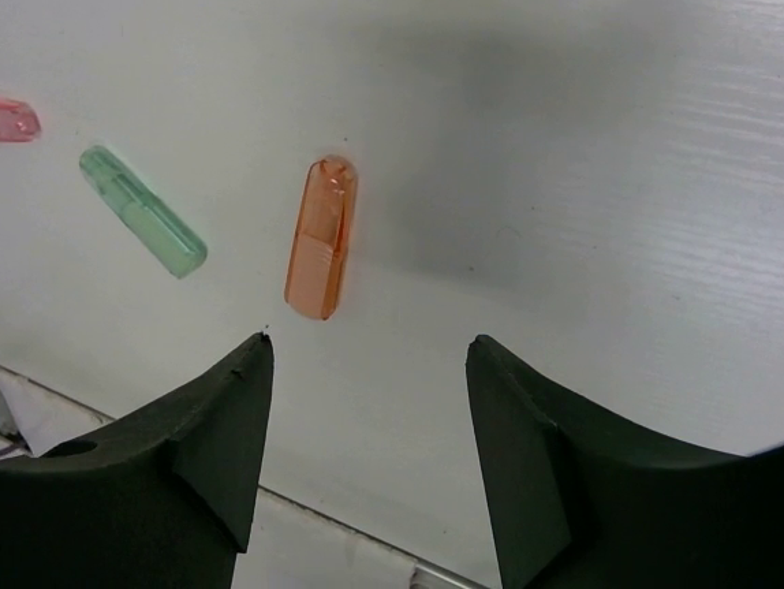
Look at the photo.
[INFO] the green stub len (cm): 8.5
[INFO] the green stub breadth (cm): 2.3
